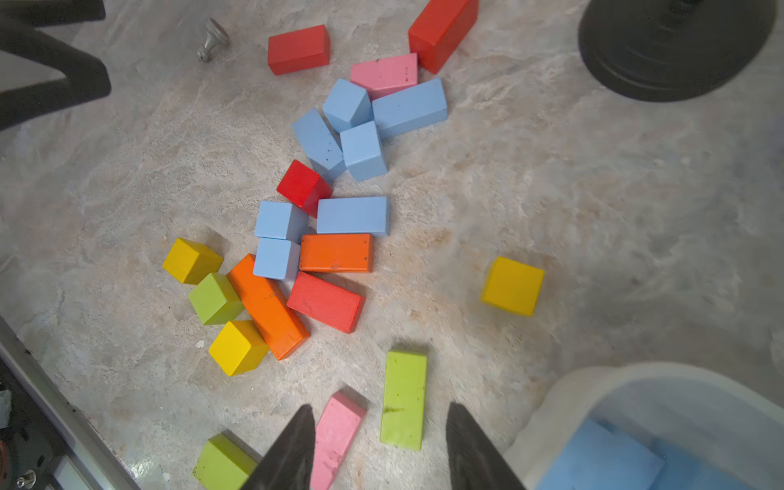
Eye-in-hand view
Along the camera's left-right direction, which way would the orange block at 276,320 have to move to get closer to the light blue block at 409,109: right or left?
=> right
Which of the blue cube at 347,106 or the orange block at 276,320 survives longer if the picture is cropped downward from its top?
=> the orange block
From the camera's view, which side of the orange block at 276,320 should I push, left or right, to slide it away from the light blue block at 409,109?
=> right
